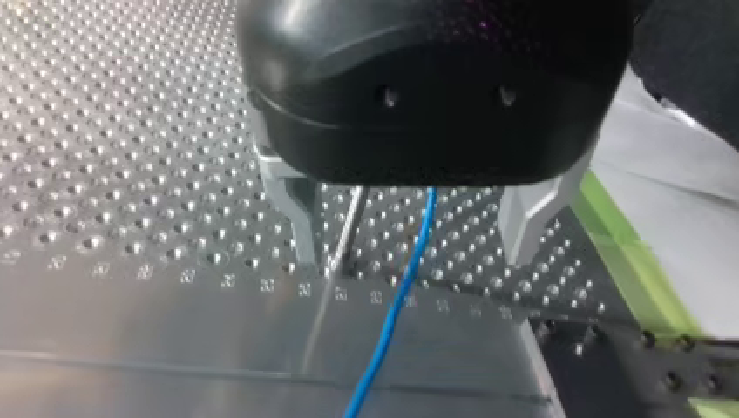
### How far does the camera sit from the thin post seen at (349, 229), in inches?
11.4 inches

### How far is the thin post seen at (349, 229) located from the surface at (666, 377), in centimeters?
20.0 centimeters

